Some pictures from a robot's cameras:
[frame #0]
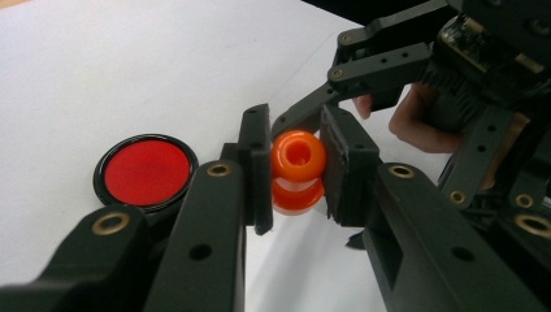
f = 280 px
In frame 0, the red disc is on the left.
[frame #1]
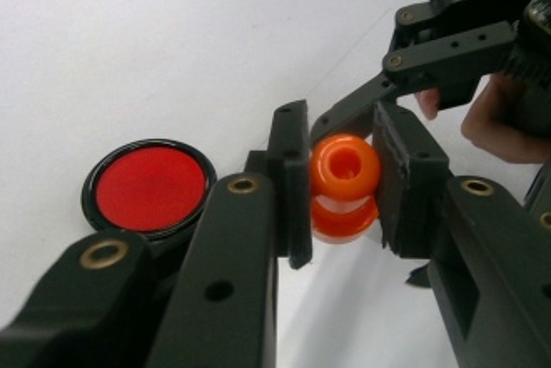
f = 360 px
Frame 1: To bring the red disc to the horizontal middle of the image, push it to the right.
